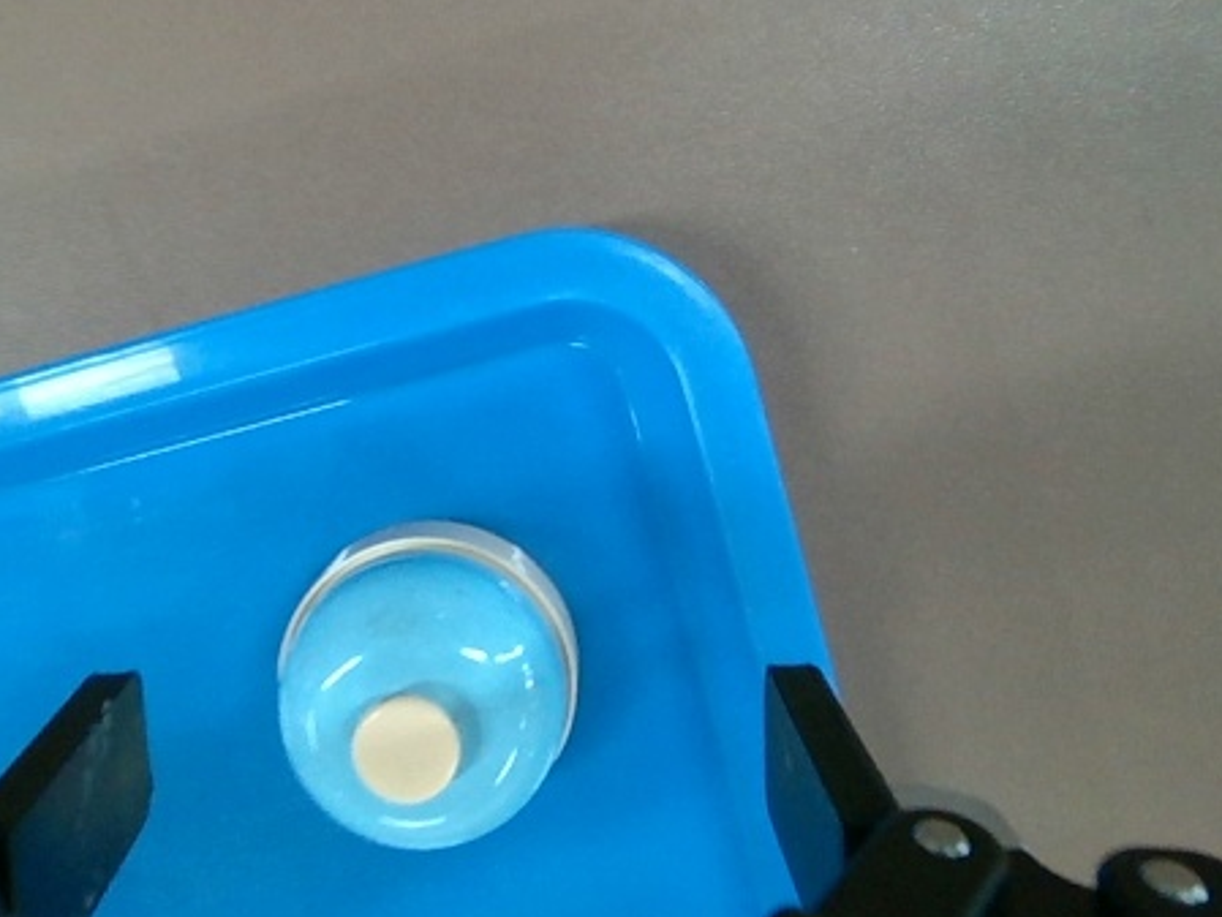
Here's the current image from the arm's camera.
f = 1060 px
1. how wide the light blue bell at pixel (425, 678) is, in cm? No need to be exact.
I'd estimate 6 cm.
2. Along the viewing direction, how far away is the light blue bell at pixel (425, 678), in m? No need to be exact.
Looks like 0.20 m.
